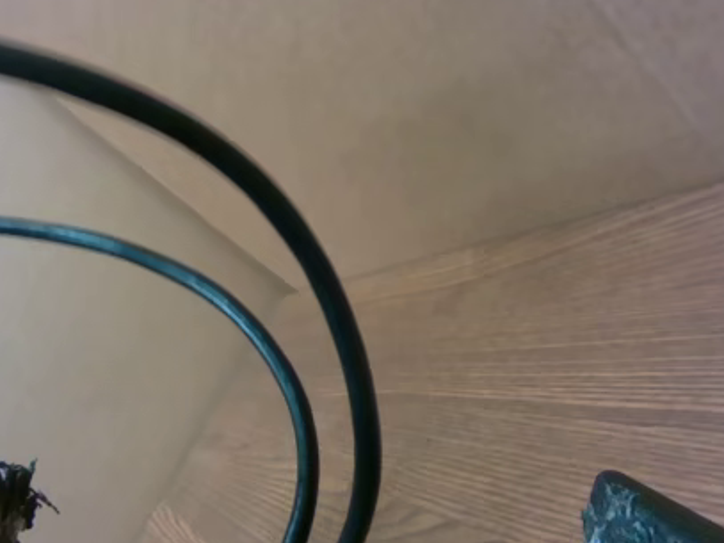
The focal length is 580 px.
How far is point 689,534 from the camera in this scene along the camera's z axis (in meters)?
0.07

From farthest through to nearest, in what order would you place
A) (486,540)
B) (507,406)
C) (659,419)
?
(507,406)
(486,540)
(659,419)

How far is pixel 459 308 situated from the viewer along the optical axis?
531 mm

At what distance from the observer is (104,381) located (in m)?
0.83

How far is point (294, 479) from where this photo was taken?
0.57 meters

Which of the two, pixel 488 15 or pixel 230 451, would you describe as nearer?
pixel 488 15

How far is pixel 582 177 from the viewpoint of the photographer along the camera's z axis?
44.2 cm

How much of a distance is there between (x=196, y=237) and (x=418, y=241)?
45.6 cm

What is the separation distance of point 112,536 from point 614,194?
2.601 feet

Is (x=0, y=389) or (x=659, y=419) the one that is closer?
(x=659, y=419)

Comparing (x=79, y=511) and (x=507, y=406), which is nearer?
(x=507, y=406)

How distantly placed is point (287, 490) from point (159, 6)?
481 millimetres

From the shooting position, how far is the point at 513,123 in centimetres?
43.2

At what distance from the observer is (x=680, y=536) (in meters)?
0.07

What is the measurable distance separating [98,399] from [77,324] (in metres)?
0.12

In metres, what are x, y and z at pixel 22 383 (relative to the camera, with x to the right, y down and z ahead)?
(-0.483, 0.159, 0.773)

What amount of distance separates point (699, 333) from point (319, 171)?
0.39 m

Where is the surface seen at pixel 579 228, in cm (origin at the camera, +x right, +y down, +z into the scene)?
(16.8, -3.3, 46.9)

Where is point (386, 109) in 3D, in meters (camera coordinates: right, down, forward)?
(0.019, -0.133, 0.483)

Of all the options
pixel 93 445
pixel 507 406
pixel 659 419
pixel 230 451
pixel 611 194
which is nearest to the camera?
pixel 659 419

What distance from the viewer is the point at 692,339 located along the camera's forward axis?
13.05 inches

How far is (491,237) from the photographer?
557 millimetres

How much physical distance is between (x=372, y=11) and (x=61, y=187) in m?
0.64
